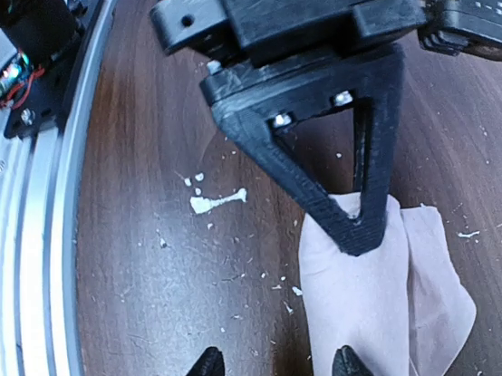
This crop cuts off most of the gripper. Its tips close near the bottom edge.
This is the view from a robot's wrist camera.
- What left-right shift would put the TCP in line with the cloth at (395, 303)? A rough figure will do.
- 0.05 metres right.
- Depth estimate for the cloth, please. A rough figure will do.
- 0.11 metres.
